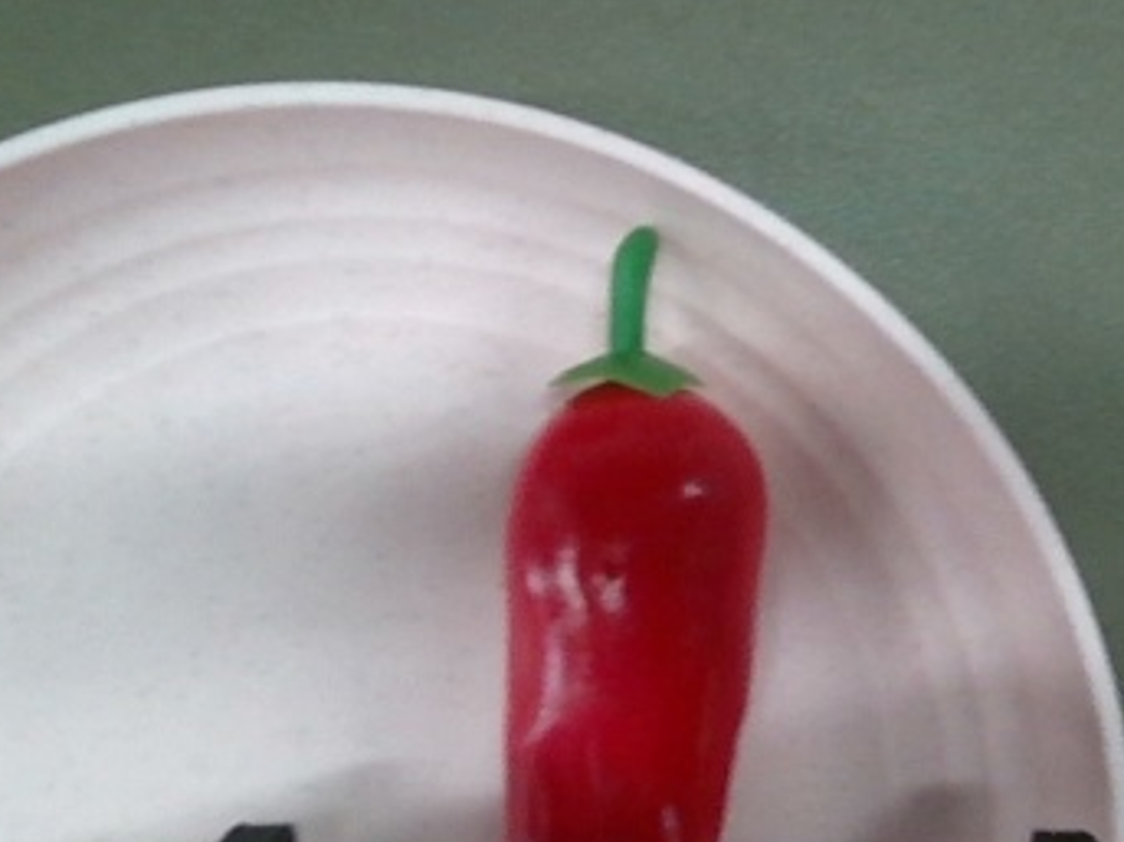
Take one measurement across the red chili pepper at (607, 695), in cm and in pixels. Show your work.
Actual size ≈ 3.0 cm
Edge pixels: (508, 685), (743, 710)
Size in the image = √((743 - 508)² + (710 - 685)²) = 236 px
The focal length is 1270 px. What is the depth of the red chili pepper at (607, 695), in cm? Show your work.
Distance from the camera = focal length × actual size / size in the image = 1270 × 3.0 / 236 = 16.1 cm
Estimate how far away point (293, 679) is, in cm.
16.7
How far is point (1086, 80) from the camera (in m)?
0.19
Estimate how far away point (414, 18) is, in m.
0.18
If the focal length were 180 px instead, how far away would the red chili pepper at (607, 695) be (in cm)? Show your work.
Distance from the camera = focal length × actual size / size in the image = 180 × 3.0 / 236 = 2.3 cm
